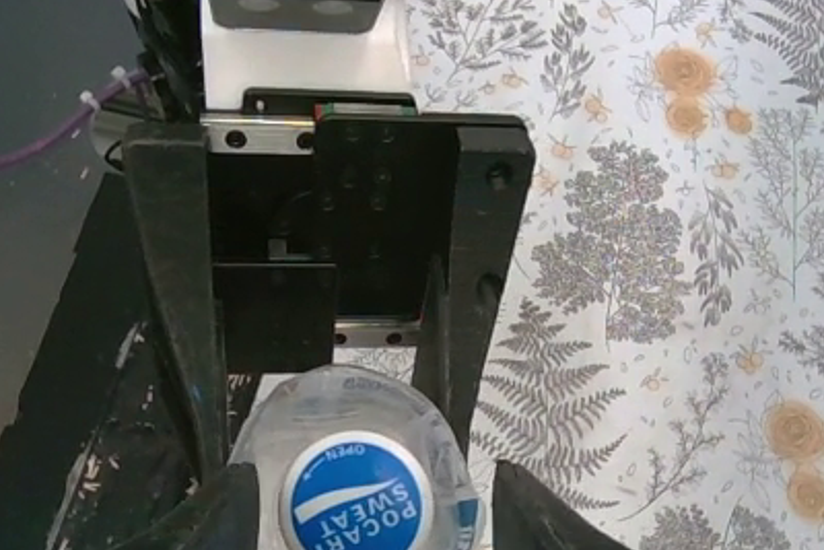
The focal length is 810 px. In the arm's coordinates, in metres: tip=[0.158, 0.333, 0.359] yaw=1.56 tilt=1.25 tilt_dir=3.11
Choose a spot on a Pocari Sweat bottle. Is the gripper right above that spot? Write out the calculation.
Pocari Sweat bottle: pixel (371, 513)
Going straight down, the gripper lands at: (375, 486)
Gap right in the picture ≈ -0.001 m
Gap up in the picture ≈ -0.005 m
Picture right, in the arm's axes = (cos(yaw), sin(yaw)) = (cos(1.56), sin(1.56)) = (0.011, 1.000)
Picture up, in the arm's axes = (-sin(yaw), cos(yaw)) = (-1.000, 0.011)
Move = gap right · picture right + gap up · picture up = -0.001 · (0.011, 1.000) + (-0.005) · (-1.000, 0.011) = (0.005, -0.001) m
Goal = tip + move = (0.158, 0.333) + (0.005, -0.001) = (0.163, 0.332) m
Distance to move = √(0.005² + (-0.001)²) = 0.005 m
Lined up (within 0.02 m)? 0.005 < 0.02, so yes
